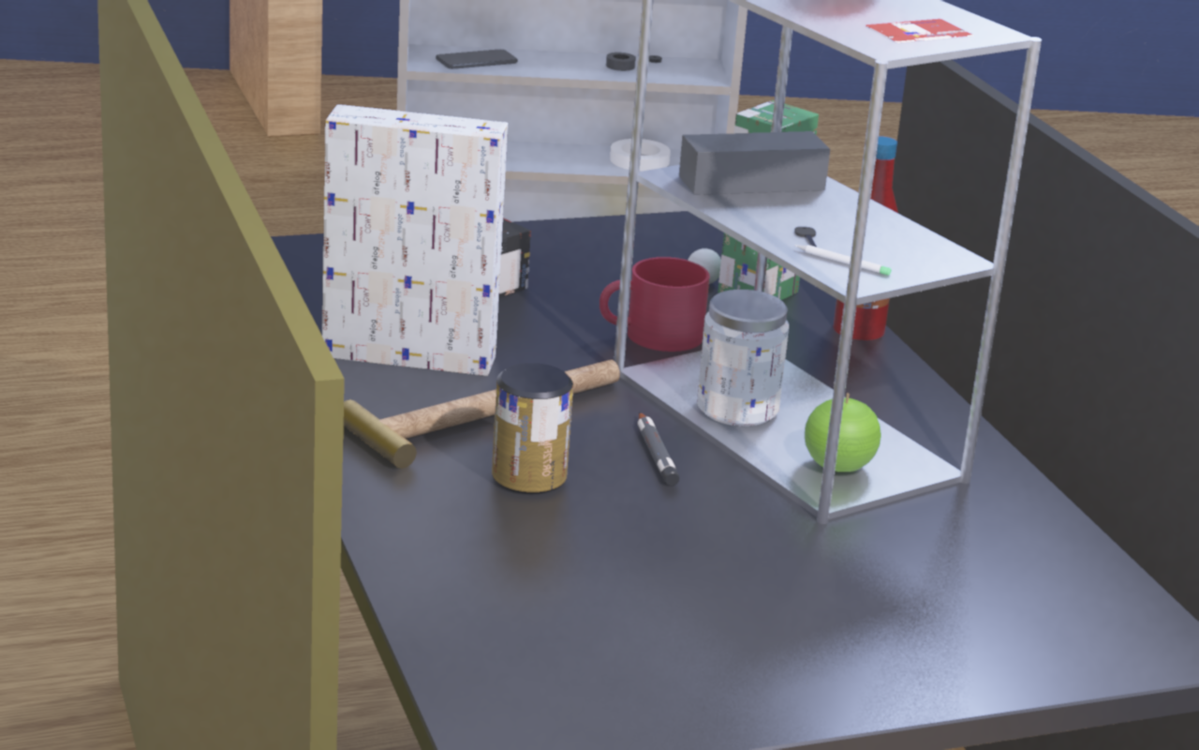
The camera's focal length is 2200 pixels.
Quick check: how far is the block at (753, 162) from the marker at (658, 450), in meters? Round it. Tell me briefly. roughly 0.3 metres
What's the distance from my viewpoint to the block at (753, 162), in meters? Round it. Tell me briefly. 2.2 metres, roughly.
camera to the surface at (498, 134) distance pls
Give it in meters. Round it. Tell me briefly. Roughly 2.3 metres from the viewpoint.
